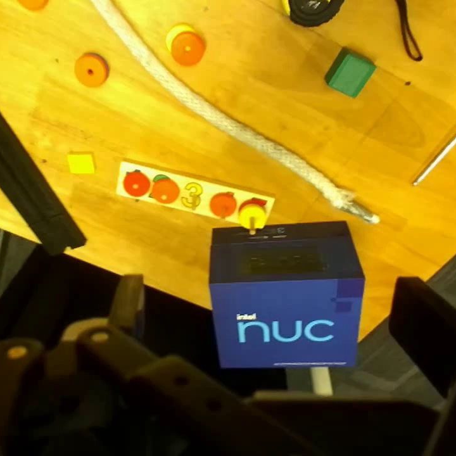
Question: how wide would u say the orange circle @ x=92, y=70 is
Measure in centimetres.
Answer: 4.1 cm

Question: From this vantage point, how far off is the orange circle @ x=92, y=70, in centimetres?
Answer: 55.3 cm

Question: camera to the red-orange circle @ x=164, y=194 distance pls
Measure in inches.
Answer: 25.5 in

